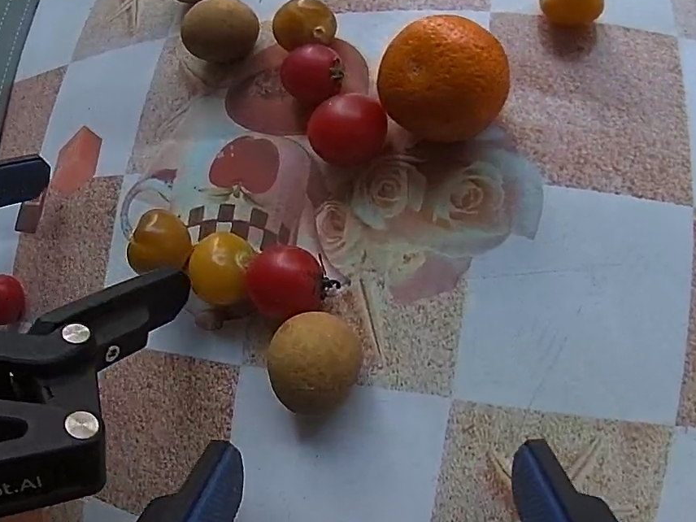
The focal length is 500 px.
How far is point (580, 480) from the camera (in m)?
0.125
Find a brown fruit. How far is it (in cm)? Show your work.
Position in the image: (315, 366)
Opposite edges: (277, 398), (349, 326)
Apparent size = √((349 − 277)² + (398 − 326)²) = 102 px
Real size ≈ 2.7 cm
Depth = focal length × real size / apparent size = 500 × 2.7 / 102 = 13.2 cm
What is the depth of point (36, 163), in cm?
15.5
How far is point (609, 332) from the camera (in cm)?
12.7
